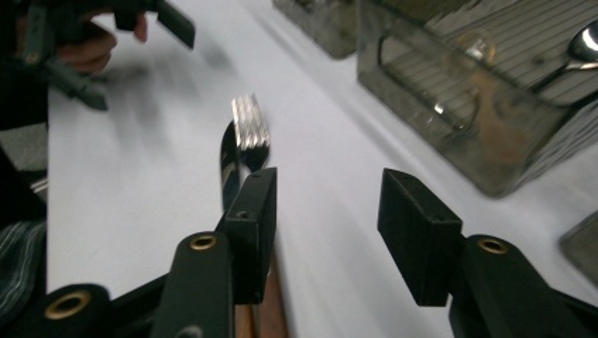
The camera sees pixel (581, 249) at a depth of 14.7 centimeters.
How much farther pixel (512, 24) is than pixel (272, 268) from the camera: 11.1 centimeters.
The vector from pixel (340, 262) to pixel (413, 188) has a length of 10.1 centimeters.
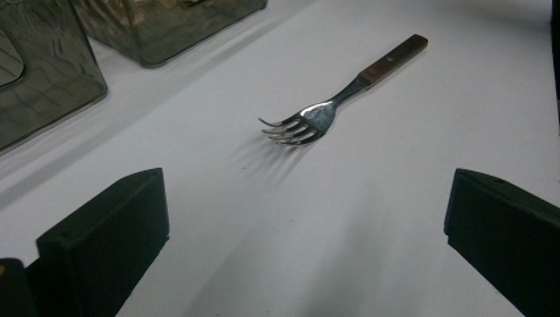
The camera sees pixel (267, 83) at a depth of 20.7 centimeters.
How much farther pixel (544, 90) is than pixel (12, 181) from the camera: 10.0 centimeters.
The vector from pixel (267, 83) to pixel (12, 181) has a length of 15.4 centimeters.
